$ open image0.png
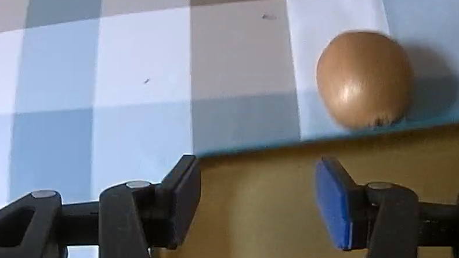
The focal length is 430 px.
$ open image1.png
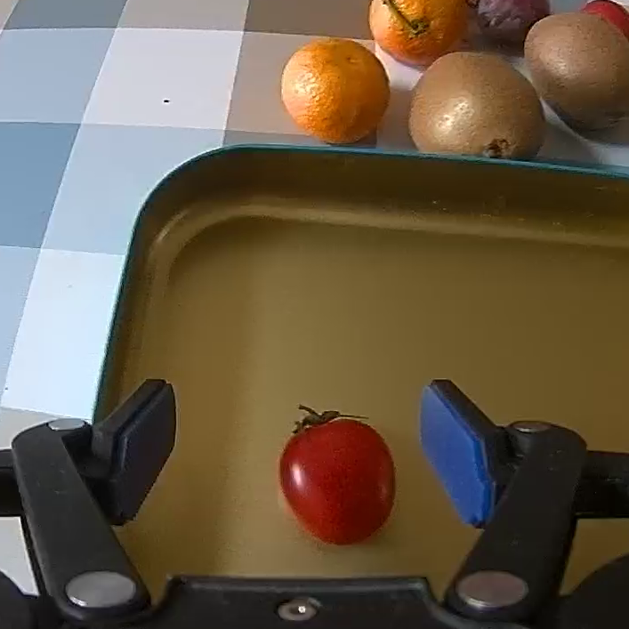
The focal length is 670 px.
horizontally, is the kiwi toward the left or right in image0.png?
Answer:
right
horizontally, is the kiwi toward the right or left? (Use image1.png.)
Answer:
right
